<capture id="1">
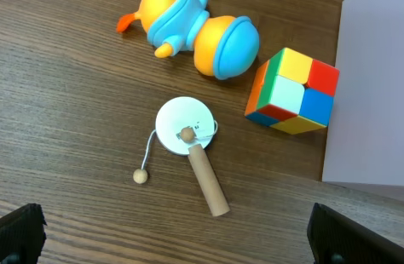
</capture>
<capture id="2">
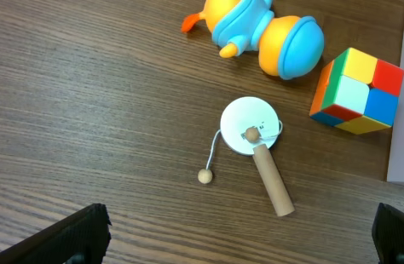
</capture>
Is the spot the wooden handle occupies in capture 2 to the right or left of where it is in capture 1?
Right
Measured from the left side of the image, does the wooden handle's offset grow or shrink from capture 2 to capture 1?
Shrink
